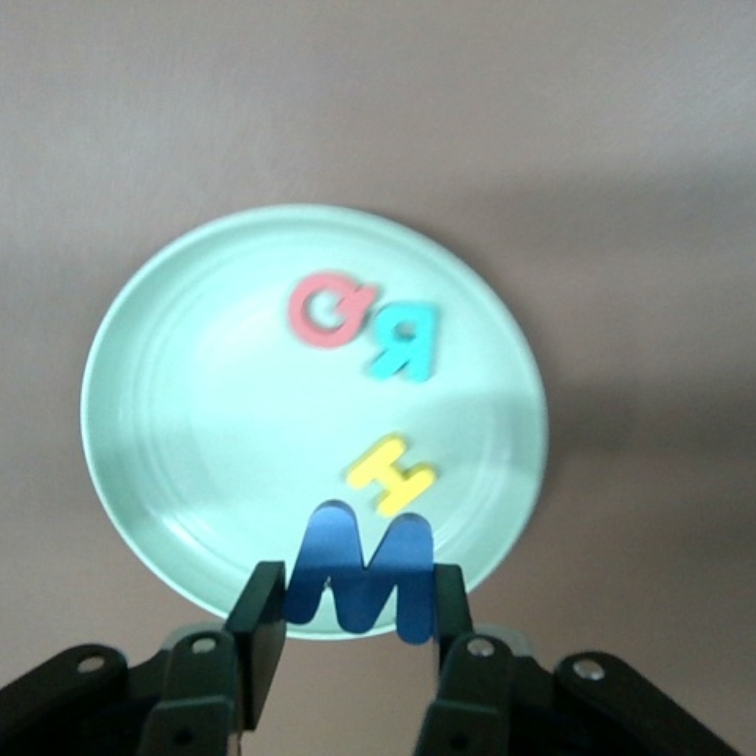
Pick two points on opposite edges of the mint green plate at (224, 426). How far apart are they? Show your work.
True size: about 19.4 cm
Opposite edges: (83, 429), (539, 379)
Size in pixels = sqrt((539 - 83)^2 + (429 - 379)^2) = 459 px
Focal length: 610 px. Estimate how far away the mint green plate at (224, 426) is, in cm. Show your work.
Depth = focal length * true size / size in pixels = 610 * 19.4 / 459 = 25.8 cm
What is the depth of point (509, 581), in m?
0.310
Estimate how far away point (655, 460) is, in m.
0.288
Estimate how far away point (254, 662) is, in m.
0.126
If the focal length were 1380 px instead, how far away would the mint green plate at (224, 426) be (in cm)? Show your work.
Depth = focal length * true size / size in pixels = 1380 * 19.4 / 459 = 58.3 cm
